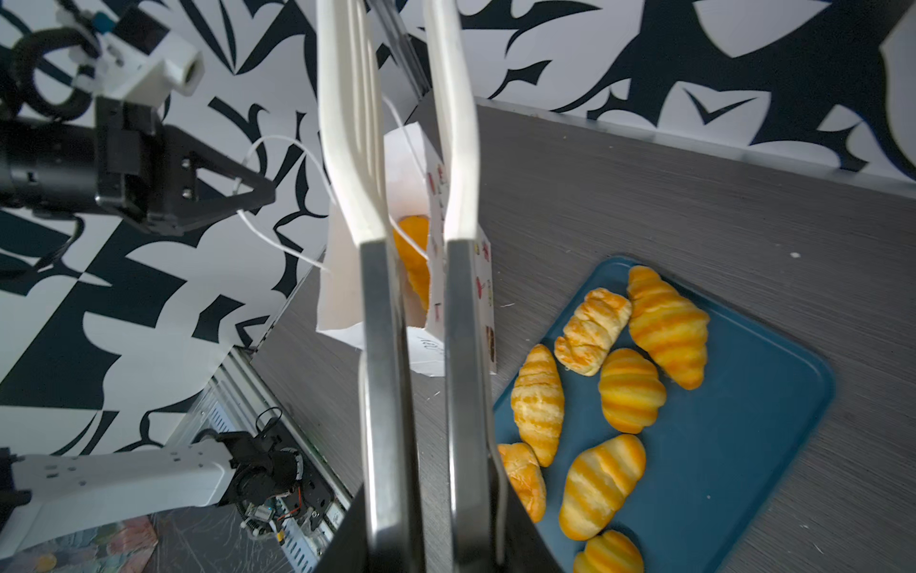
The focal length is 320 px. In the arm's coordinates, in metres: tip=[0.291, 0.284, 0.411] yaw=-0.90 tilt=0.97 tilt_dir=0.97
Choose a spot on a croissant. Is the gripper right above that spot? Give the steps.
Croissant: at (599, 319)
Going straight down, the gripper lands at: (433, 473)
Error right in the picture ≈ 0.085 m
Error up in the picture ≈ 0.149 m
Picture right, in the arm's axes = (cos(yaw), sin(yaw)) = (cos(-0.90), sin(-0.90)) = (0.622, -0.783)
Picture up, in the arm's axes = (-sin(yaw), cos(yaw)) = (0.783, 0.622)
Move = error right × picture right + error up × picture up = 0.085 × (0.622, -0.783) + 0.149 × (0.783, 0.622) = (0.170, 0.026) m
Goal = tip + move = (0.291, 0.284) + (0.170, 0.026) = (0.461, 0.310) m
Distance to move = √(0.170² + 0.026²) = 0.172 m
Lined up (within 0.02 m)? 0.172 ≥ 0.02, so no
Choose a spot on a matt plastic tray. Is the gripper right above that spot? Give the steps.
Matt plastic tray: at (726, 436)
Going straight down, the gripper lands at: (433, 473)
Error right in the picture ≈ 0.191 m
Error up in the picture ≈ 0.017 m
Picture right, in the arm's axes = (cos(yaw), sin(yaw)) = (cos(-0.90), sin(-0.90)) = (0.622, -0.783)
Picture up, in the arm's axes = (-sin(yaw), cos(yaw)) = (0.783, 0.622)
Move = error right × picture right + error up × picture up = 0.191 × (0.622, -0.783) + 0.017 × (0.783, 0.622) = (0.132, -0.139) m
Goal = tip + move = (0.291, 0.284) + (0.132, -0.139) = (0.423, 0.145) m
Distance to move = √(0.132² + (-0.139)²) = 0.192 m
Lined up (within 0.02 m)? 0.192 ≥ 0.02, so no
